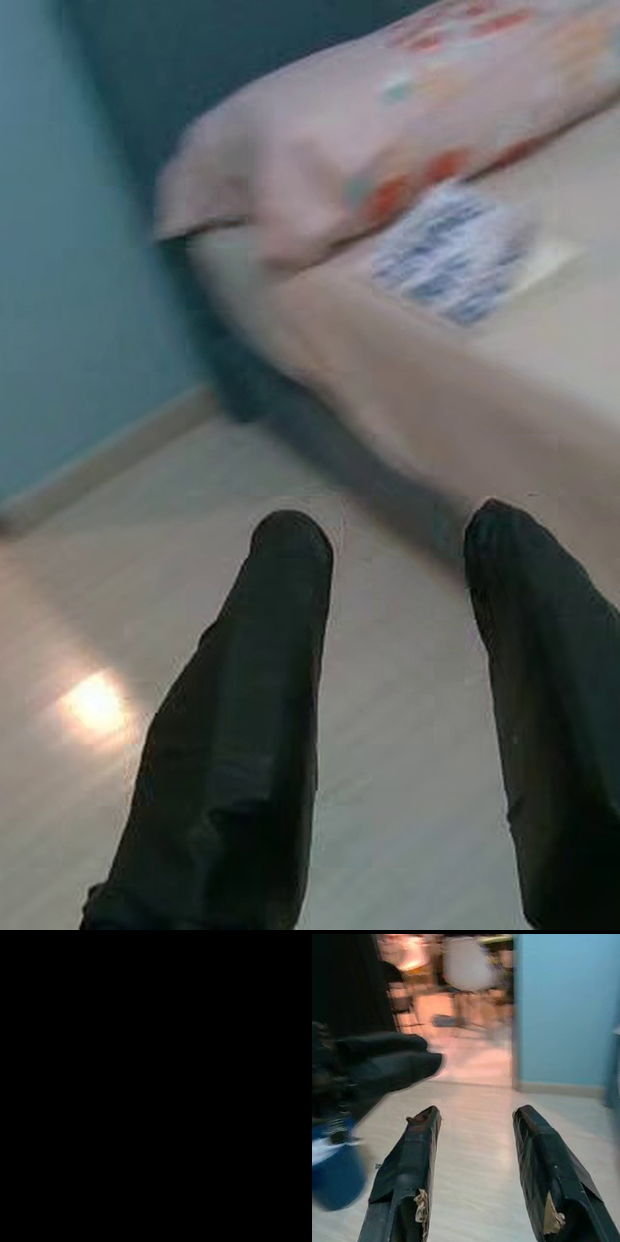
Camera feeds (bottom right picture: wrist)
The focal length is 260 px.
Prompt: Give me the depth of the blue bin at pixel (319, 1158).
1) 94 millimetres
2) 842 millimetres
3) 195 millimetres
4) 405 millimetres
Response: 2

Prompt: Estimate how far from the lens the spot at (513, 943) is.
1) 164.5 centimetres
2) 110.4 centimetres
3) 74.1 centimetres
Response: 2

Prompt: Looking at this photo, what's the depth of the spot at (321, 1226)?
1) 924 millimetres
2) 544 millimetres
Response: 1

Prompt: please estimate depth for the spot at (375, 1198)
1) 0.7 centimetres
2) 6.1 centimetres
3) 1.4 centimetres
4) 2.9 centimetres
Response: 2

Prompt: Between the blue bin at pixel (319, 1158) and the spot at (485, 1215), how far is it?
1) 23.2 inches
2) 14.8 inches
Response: 1

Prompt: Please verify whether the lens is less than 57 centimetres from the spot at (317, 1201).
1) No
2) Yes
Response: 1

